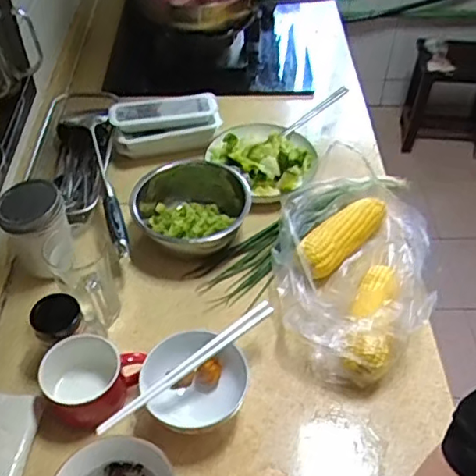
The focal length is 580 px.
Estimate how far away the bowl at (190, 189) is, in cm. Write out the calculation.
Endpoints: (128, 204), (252, 204)
True span ≈ 18.1 cm
Span in the image = 252 - 128 = 124 px
Depth = focal length · true span / span in the image = 580 · 18.1 / 124 = 84.7 cm
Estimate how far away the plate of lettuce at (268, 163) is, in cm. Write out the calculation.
Endpoints: (230, 128), (297, 188)
True span ≈ 14.5 cm
Span in the image = √((297 - 230)² + (188 - 128)²) = 90 px
Depth = focal length · true span / span in the image = 580 · 14.5 / 90 = 93.4 cm
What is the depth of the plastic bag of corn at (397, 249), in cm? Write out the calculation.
Endpoints: (359, 178), (359, 387)
True span ≈ 28.0 cm
Span in the image = 387 - 178 = 209 px
Depth = focal length · true span / span in the image = 580 · 28.0 / 209 = 77.7 cm
